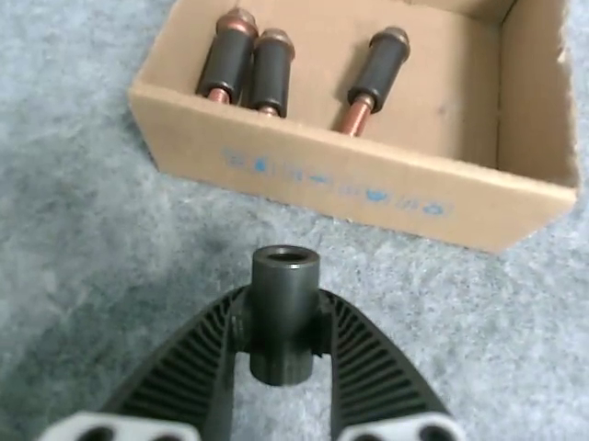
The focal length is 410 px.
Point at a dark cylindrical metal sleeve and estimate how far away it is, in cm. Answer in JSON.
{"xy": [282, 296], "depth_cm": 11.2}
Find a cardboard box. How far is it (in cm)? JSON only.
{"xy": [461, 135], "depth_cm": 20.2}
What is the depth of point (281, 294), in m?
0.112
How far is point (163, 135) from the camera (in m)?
0.151
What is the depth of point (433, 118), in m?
0.205
